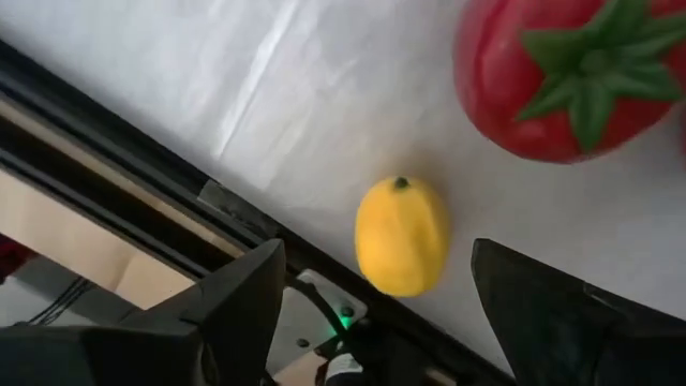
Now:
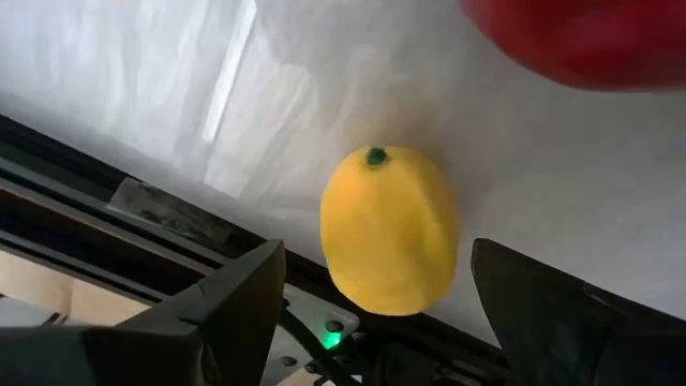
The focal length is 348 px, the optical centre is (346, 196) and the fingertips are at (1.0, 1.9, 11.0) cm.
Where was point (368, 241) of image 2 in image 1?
[387, 237]
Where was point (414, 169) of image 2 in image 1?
[424, 195]
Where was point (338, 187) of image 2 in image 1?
[373, 199]
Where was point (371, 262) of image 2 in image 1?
[387, 252]
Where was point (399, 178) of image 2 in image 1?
[415, 199]
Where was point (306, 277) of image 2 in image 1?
[326, 268]
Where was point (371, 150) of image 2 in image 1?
[398, 178]
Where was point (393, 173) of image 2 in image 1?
[411, 195]
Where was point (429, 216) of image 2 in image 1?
[431, 228]
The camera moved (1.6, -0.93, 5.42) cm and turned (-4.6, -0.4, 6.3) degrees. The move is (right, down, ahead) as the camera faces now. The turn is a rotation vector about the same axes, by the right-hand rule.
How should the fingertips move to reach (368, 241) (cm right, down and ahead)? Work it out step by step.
Same point in image 1: (387, 237)
Lens distortion: small
Corrected for the turn = (387, 237) rotated by (4.6, 0.4, -6.3) degrees = (392, 204)
Disparity in y = 204 - 241 = -37 px
Pixels from centre = 204 - 196 = 8 px
Depth = (focal length · move down - pixels from centre · move ahead) / disparity = (348 · (-0.93) - 8 · 5.42) / (-37) = (-323.64 - 43.36) / (-37) = -367 / (-37) = 9.9 cm
Right of the camera = (x - centre x) · depth / focal length = (368 - 346) · 9.9 / 348 = 0.6 cm
Down from the camera = (y - centre y) · depth / focal length = (241 - 196) · 9.9 / 348 = 1.3 cm
From the fingertips = (right, down, depth) - fingertips = (0.6, 1.3, 9.9) - (1.0, 1.9, 11.0) = (-0.4, -0.6, -1.1) cm
Between the fingers? yes
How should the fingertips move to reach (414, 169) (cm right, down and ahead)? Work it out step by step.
Same point in image 1: (424, 195)
Lens distortion: small
Corrected for the turn = (424, 195) rotated by (4.6, 0.4, -6.3) degrees = (425, 158)
Disparity in x = 425 - 414 = 11 px
Pixels from centre = 425 - 346 = 79 px
Depth = (focal length · move right - pixels from centre · move ahead) / disparity = (348 · 1.6 - 79 · 5.42) / 11 = (556.8 - 428.18) / 11 = 128.62 / 11 = 11.7 cm
Right of the camera = (x - centre x) · depth / focal length = (414 - 346) · 11.7 / 348 = 2.3 cm
Down from the camera = (y - centre y) · depth / focal length = (169 - 196) · 11.7 / 348 = -0.9 cm
From the fingertips = (right, down, depth) - fingertips = (2.3, -0.9, 11.7) - (1.0, 1.9, 11.0) = (1.3, -2.8, 0.7) cm
Between the fingers? no
